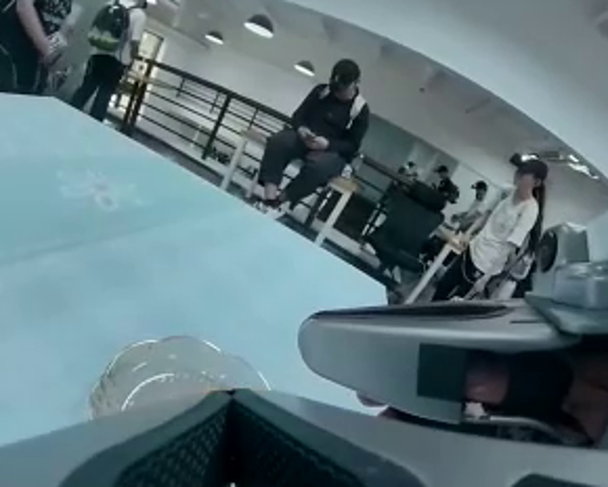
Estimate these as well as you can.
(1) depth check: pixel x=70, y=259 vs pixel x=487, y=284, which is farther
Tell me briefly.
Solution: pixel x=487, y=284
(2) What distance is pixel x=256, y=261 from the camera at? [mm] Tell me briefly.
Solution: 533 mm from the camera.
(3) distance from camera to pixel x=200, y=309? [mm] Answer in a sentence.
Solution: It's about 351 mm away.
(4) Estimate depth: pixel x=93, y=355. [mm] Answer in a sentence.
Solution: It's 218 mm away.
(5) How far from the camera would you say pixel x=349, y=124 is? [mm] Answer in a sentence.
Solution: I'd say 2294 mm.
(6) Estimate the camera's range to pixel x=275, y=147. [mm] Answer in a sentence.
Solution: It's 2171 mm away.
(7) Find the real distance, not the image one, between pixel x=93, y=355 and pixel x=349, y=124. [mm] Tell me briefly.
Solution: Approximately 2344 mm.
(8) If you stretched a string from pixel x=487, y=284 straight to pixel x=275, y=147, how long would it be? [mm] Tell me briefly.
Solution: Somewhere around 1802 mm.
